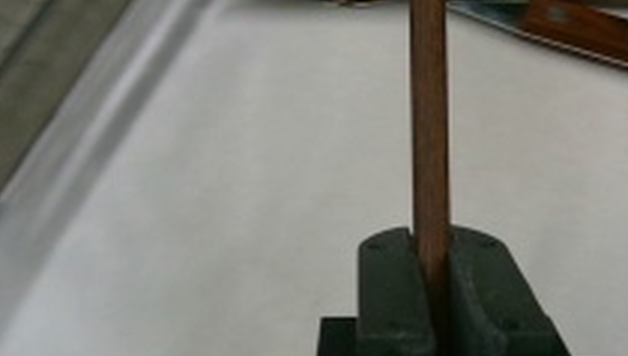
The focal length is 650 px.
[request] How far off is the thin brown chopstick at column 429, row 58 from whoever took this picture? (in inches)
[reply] Its depth is about 4.0 inches.
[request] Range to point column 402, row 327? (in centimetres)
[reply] I'd say 7.8 centimetres.
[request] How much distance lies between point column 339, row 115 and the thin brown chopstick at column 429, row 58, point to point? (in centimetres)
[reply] Just about 10.9 centimetres.
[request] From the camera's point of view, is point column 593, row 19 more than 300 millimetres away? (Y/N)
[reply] N.
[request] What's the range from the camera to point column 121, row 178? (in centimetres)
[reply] 21.0 centimetres or so.
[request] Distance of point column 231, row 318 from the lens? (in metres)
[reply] It's about 0.187 metres away.
